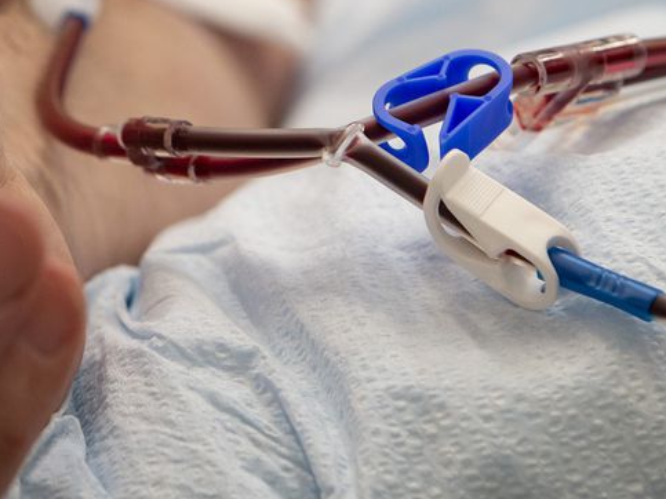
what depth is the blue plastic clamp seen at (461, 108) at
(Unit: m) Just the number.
0.376

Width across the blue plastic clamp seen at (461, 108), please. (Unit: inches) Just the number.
0.9

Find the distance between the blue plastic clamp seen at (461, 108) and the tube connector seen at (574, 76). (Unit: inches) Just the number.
1.2

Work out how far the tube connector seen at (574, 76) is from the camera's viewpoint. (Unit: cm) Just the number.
39.5

